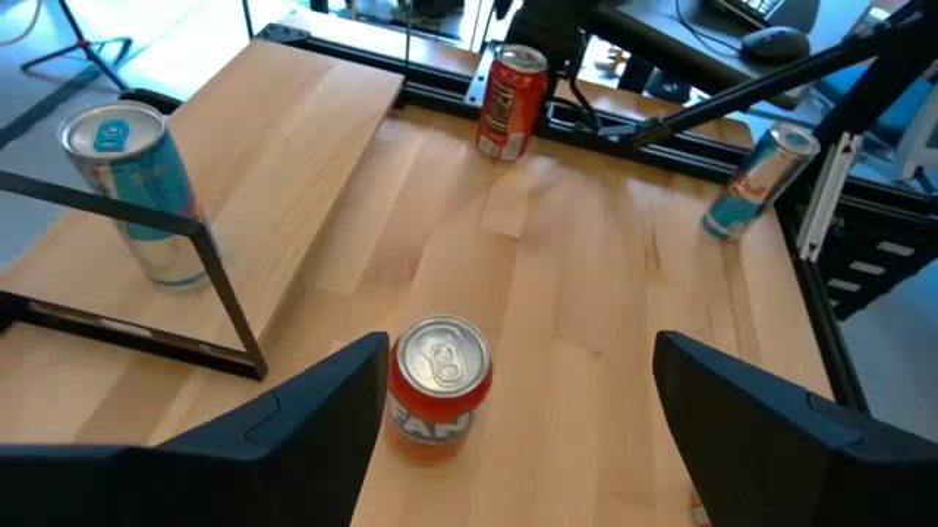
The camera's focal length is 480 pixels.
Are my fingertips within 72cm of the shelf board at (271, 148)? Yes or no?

yes

